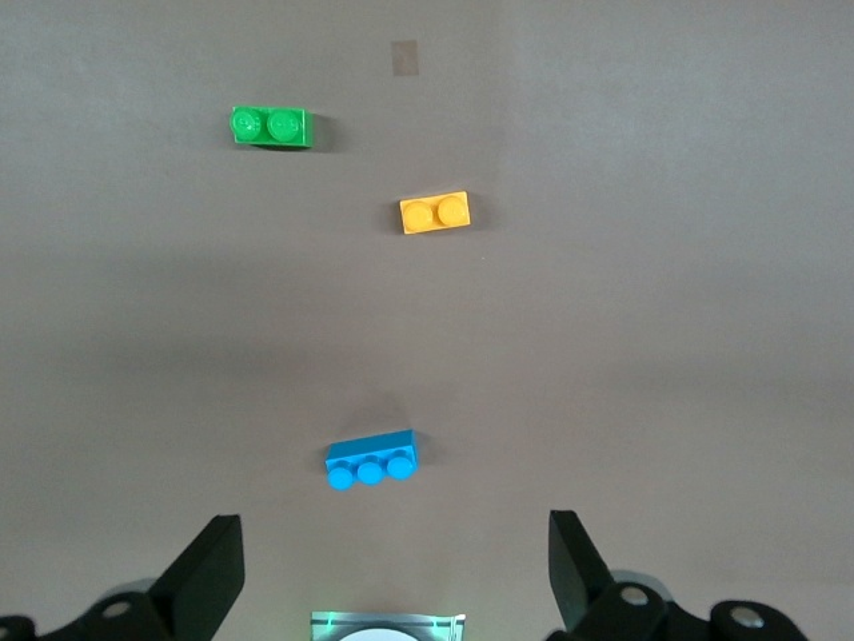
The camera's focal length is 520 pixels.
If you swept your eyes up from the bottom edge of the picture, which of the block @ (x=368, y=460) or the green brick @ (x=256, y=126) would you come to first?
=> The block.
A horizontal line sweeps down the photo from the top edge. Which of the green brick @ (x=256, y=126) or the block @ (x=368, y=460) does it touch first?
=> The green brick.
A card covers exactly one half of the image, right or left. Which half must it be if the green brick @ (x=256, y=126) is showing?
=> Right.
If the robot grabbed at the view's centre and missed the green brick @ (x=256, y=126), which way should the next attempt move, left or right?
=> Left.
